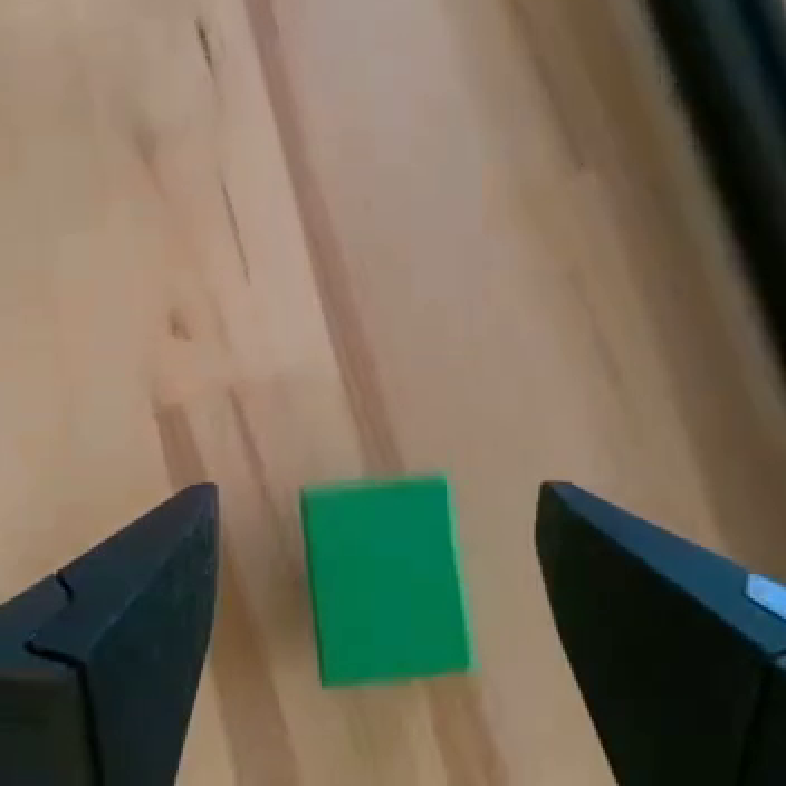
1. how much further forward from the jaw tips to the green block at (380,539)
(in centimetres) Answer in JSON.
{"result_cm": 2.8}
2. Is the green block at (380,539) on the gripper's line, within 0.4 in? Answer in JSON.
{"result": false}
